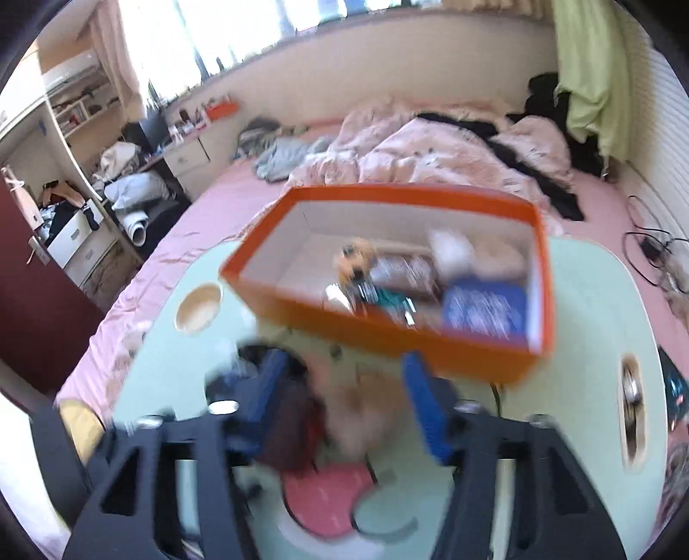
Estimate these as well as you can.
Compute the norm of the vector from the small doll at [353, 262] to the orange box at [387, 344]. Tell me briefly.
Answer: 8.0 centimeters or so.
In the actual world, the surface at [299, 349] is how far from the surface at [252, 491]? Tell me briefly.
Answer: It comes to 12.7 centimeters.
Find the depth of the blue packet at [486, 310]. Tell me briefly.
Answer: I'd say 17.0 centimeters.
